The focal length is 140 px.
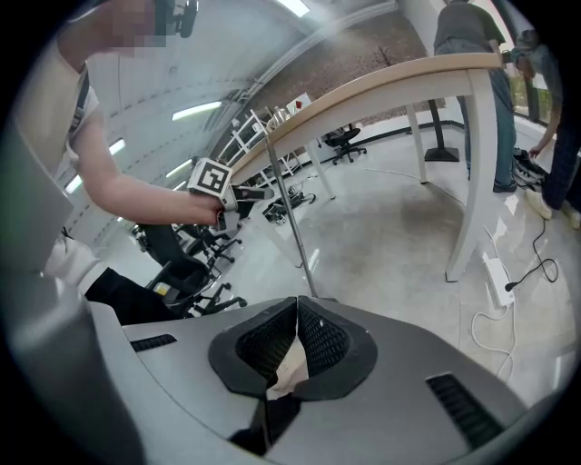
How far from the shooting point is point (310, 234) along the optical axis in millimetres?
919

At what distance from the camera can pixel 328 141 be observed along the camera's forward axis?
162.5 cm

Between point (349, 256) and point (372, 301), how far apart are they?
0.243m

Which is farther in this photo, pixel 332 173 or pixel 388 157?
pixel 332 173

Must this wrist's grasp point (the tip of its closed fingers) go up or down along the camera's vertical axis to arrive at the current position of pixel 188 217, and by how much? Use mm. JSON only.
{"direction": "up", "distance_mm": 81}

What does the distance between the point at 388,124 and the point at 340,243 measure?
8.159ft

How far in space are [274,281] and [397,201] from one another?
0.888 metres

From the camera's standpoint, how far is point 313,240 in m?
0.860

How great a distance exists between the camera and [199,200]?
0.749 ft

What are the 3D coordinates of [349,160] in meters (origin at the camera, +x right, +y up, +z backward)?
(0.756, 0.954, -1.634)

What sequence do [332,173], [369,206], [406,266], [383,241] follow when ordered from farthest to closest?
1. [332,173]
2. [369,206]
3. [383,241]
4. [406,266]

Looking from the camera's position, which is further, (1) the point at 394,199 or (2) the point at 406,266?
(1) the point at 394,199

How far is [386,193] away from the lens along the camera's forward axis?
32.18 inches

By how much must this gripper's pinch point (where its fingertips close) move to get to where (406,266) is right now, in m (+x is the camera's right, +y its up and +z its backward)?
(0.459, -0.085, -0.344)

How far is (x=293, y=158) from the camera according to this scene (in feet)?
8.237

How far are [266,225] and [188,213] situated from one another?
1.542 feet

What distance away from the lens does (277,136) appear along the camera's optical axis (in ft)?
1.151

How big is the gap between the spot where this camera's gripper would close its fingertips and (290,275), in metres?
0.655

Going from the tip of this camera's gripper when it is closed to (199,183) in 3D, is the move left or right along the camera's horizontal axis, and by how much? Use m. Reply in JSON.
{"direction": "left", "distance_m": 0.163}

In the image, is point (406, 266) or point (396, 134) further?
point (396, 134)

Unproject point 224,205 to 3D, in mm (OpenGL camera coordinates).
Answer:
(-134, 52, -251)

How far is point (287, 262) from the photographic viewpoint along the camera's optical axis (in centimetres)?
83.7

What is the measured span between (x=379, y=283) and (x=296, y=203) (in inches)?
44.03

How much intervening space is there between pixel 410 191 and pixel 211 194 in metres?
1.051

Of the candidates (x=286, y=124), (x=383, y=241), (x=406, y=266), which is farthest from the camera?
(x=383, y=241)

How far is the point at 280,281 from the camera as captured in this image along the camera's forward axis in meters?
0.746

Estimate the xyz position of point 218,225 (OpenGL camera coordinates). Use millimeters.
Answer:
(-158, 13, -271)
